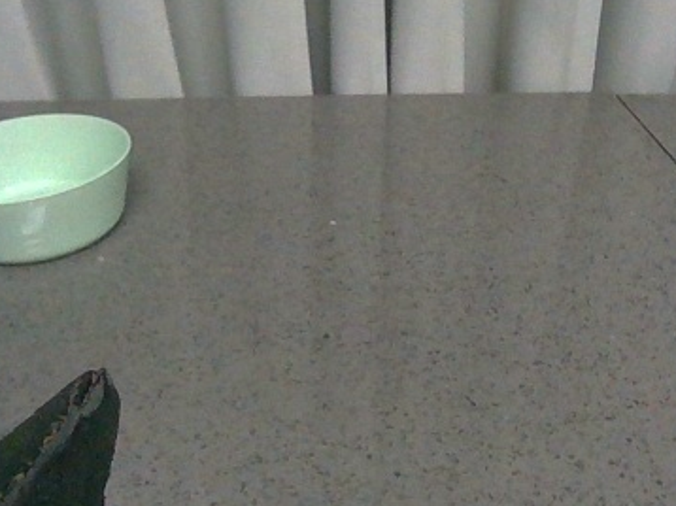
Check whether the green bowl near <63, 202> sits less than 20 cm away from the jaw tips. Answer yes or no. No.
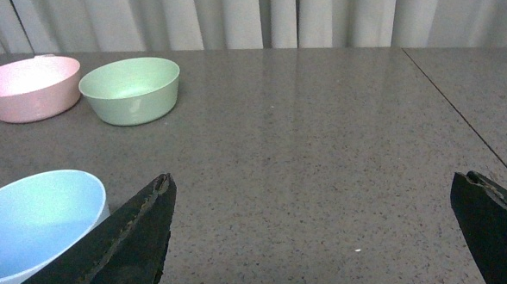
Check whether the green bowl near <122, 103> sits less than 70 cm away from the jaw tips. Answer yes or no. Yes.
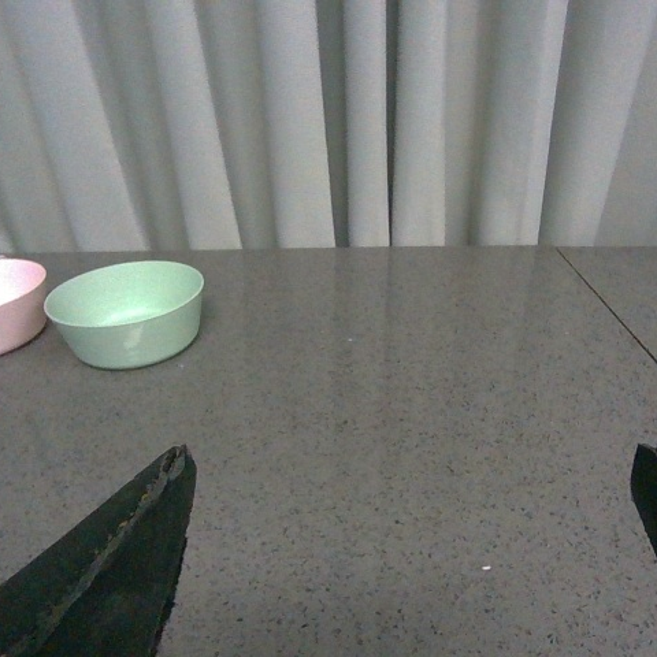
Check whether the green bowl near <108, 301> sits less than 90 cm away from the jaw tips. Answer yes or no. Yes.
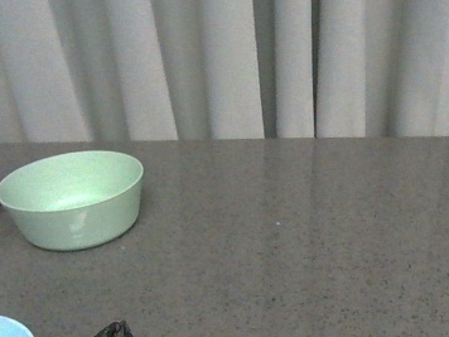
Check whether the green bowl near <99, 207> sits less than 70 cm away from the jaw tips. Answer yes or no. Yes.
